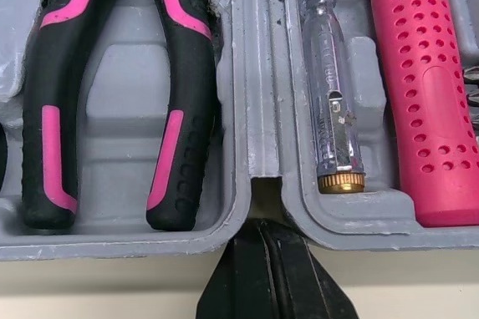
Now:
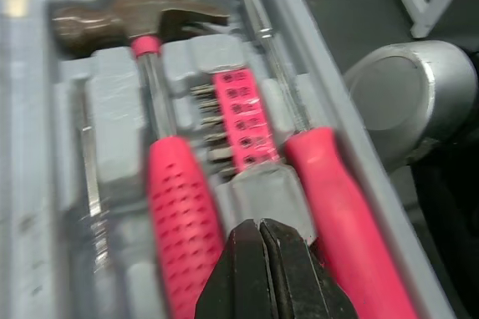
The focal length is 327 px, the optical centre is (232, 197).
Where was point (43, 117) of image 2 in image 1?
out of view
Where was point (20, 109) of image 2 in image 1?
out of view
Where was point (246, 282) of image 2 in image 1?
on the gripper
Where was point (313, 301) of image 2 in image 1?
on the gripper
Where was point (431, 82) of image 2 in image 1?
out of view
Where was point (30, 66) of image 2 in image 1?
out of view
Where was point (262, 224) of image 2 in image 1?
on the gripper
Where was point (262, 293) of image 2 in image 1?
on the gripper
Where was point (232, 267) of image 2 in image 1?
on the gripper
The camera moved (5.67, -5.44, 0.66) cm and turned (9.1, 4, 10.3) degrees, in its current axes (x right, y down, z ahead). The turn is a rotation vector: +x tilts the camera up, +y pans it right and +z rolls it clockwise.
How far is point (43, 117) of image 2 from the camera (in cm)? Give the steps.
Match in image 1: out of view, so can't triangulate
Estimated depth ~ 11.7 cm
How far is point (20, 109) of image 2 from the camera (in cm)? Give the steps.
Match in image 1: out of view, so can't triangulate
Estimated depth ~ 11.7 cm
